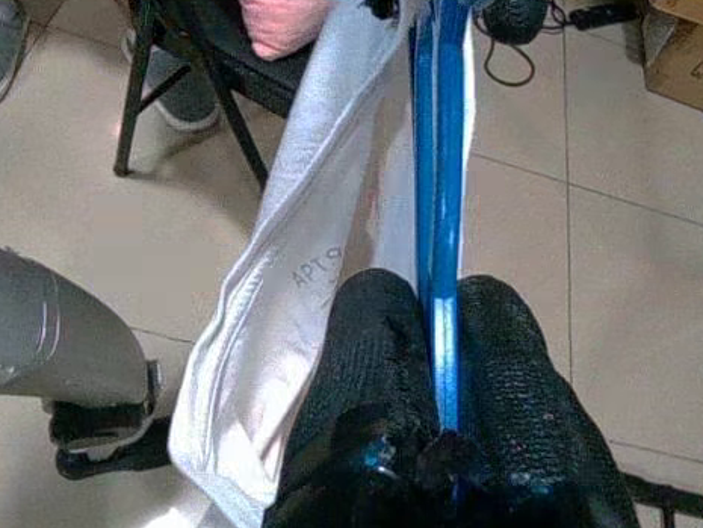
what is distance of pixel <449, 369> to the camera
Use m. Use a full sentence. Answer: The range from the camera to pixel <449, 369> is 0.073m.
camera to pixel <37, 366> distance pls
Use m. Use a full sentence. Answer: From where the picture was taken, pixel <37, 366> is about 0.421m away.
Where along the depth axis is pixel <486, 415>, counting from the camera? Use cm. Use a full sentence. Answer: Pixel <486, 415> lies at roughly 6.6cm from the camera.
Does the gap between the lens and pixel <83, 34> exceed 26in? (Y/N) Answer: Y
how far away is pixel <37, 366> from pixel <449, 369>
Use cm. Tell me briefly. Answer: Straight-line distance, pixel <449, 369> to pixel <37, 366>: 41.8cm.
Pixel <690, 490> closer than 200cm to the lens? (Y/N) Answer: Y
